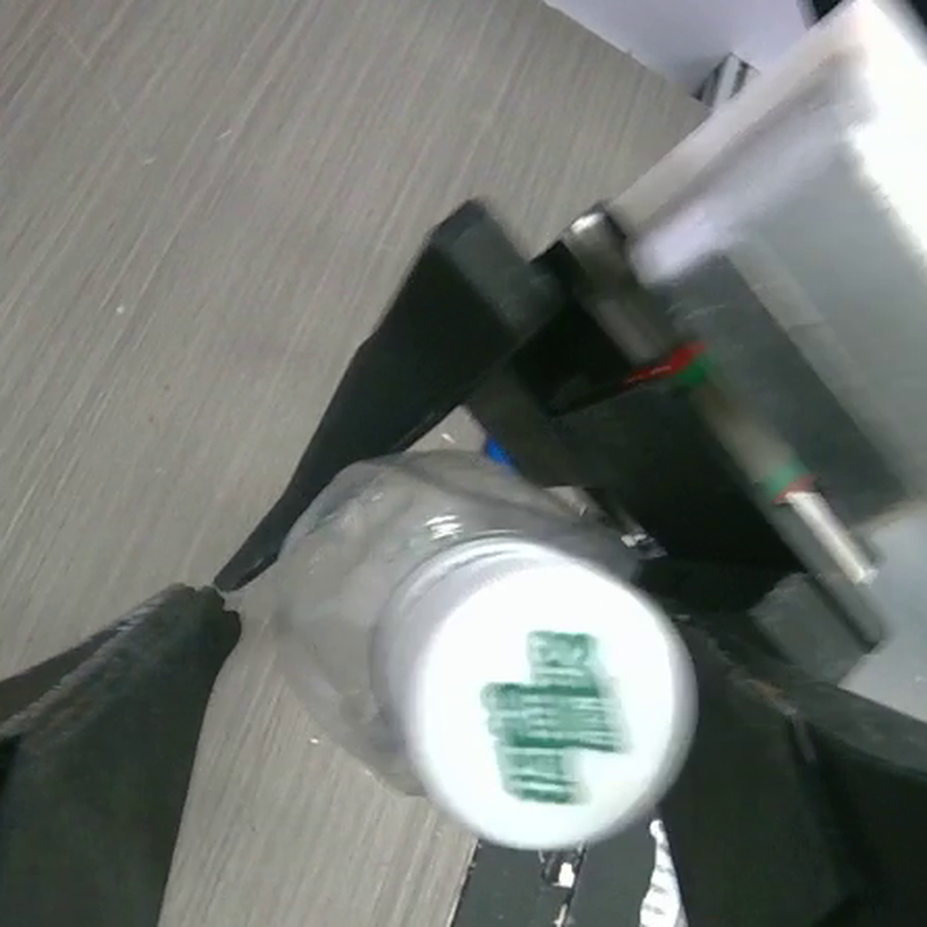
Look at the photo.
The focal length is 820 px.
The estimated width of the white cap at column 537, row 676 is 3.1 cm.
